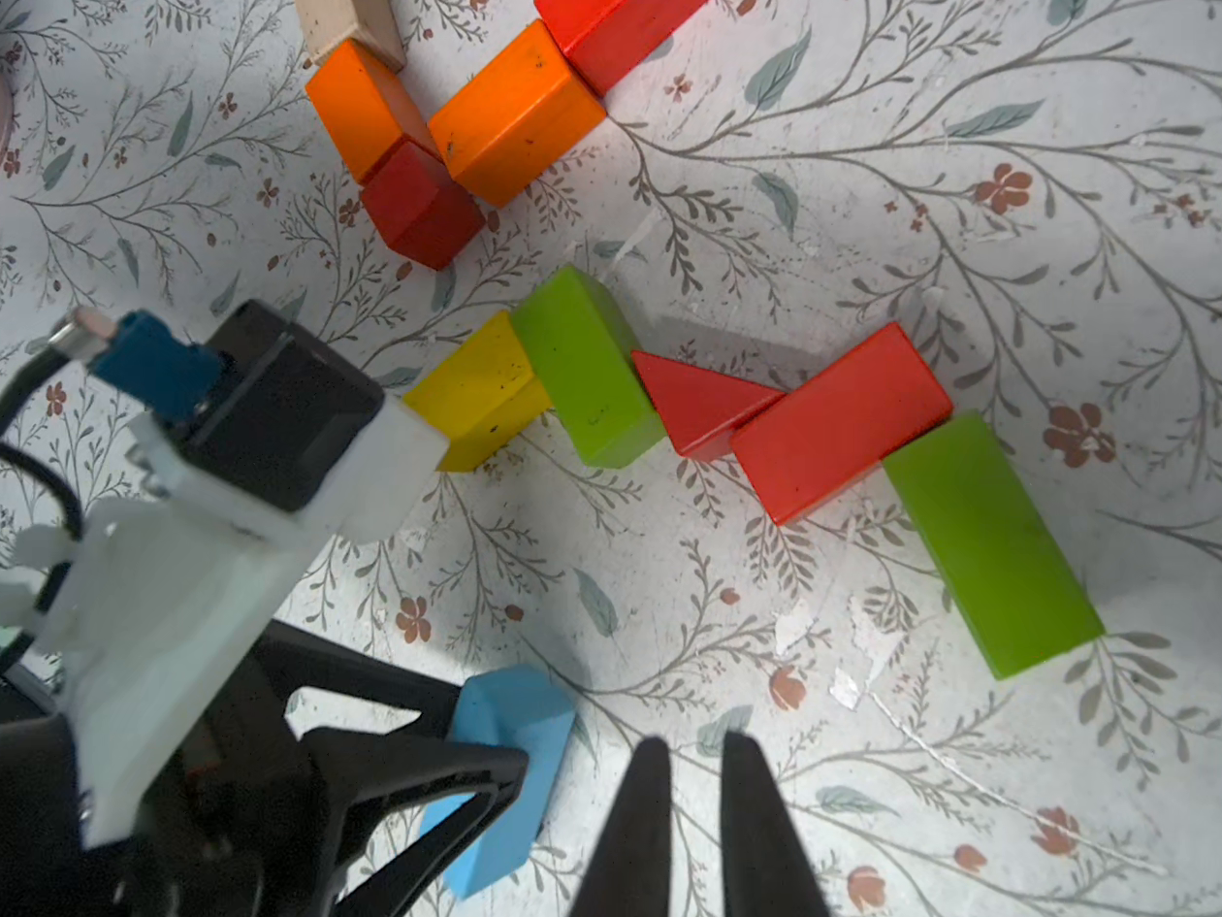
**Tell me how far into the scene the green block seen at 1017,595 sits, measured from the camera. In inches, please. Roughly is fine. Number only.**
7

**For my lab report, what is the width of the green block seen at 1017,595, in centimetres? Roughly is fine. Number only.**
3

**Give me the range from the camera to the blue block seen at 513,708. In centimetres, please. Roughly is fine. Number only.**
21

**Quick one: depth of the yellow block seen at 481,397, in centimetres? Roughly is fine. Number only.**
23

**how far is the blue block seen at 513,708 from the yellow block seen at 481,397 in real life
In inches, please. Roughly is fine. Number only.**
4

